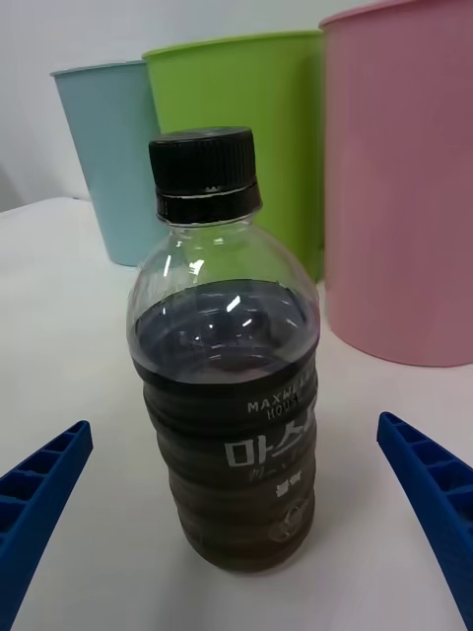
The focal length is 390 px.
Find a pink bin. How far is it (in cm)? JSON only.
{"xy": [404, 187], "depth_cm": 23.3}
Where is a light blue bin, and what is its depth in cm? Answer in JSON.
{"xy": [110, 159], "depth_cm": 43.2}
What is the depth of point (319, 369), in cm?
30.0
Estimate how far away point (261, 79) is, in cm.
28.8
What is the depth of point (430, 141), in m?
0.21
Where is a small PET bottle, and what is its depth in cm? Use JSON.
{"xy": [229, 375], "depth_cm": 11.4}
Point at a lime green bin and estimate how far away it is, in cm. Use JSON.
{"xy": [281, 128], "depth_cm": 31.0}
